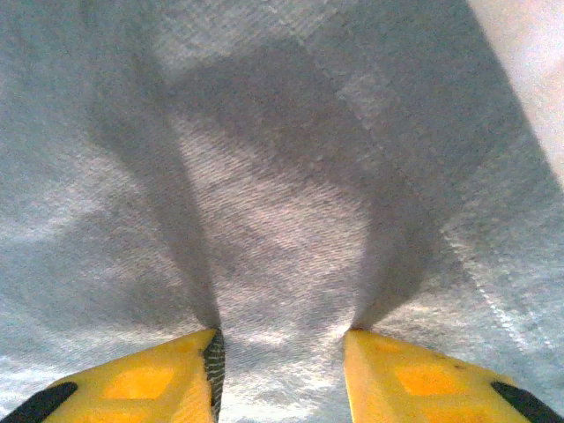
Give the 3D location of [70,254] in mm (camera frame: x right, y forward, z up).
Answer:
(-52, 84, -9)

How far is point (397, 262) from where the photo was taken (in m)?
0.08

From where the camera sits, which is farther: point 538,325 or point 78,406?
point 538,325

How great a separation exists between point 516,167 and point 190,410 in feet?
0.25

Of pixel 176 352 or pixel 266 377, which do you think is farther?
pixel 266 377

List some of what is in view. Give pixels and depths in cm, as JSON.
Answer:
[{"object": "table", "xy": [539, 62], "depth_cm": 5.4}, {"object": "slate blue-grey t-shirt", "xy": [282, 176], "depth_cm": 6.8}]

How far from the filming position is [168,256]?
81mm

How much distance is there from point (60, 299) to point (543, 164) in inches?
4.58

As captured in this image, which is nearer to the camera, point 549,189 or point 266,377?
point 549,189

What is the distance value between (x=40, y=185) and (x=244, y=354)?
67mm

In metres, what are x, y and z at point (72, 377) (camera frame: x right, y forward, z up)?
(-0.040, 0.066, -0.031)

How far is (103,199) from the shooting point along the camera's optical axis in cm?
7.5

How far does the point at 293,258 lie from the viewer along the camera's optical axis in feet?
0.26

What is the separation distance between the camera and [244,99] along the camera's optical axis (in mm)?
61

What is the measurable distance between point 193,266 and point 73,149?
36 millimetres

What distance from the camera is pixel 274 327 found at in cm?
9.2

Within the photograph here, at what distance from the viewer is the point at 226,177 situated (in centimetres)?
6.9

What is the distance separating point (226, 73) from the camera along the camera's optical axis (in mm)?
59
